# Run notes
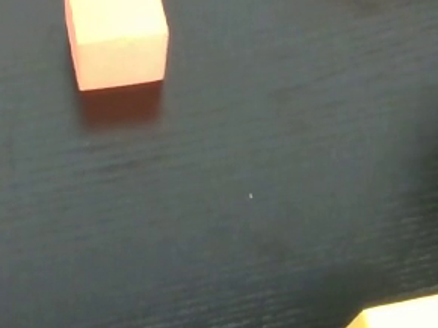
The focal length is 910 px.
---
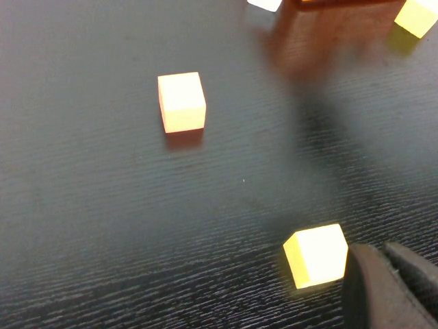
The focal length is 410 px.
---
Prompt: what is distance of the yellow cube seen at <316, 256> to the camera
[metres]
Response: The depth of the yellow cube seen at <316, 256> is 0.307 meters.

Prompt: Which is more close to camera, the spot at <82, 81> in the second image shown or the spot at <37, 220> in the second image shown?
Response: Of the spot at <82, 81> in the second image shown and the spot at <37, 220> in the second image shown, the one in front from the camera's view is the spot at <37, 220> in the second image shown.

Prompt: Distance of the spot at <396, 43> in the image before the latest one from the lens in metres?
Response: The distance between the camera and the spot at <396, 43> in the image before the latest one comes out to 0.416 meters.

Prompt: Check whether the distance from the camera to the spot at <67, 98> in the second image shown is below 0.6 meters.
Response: yep

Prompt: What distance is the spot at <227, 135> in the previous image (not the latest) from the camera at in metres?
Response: The spot at <227, 135> in the previous image (not the latest) has a depth from the camera of 0.382 meters.

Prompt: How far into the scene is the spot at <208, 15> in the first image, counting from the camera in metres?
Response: Relative to the camera, the spot at <208, 15> in the first image sits at a depth of 0.411 meters.

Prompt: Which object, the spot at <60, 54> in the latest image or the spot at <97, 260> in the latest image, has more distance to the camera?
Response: Measured from the camera, the farther of the spot at <60, 54> in the latest image and the spot at <97, 260> in the latest image is the spot at <60, 54> in the latest image.

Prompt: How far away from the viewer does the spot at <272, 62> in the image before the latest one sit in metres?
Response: The image puts the spot at <272, 62> in the image before the latest one at a depth of 0.403 meters.

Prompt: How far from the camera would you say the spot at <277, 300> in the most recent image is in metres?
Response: From where the picture was taken, the spot at <277, 300> in the most recent image is about 0.321 meters away.

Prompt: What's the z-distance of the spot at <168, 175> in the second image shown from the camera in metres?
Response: The depth of the spot at <168, 175> in the second image shown is 0.364 meters.

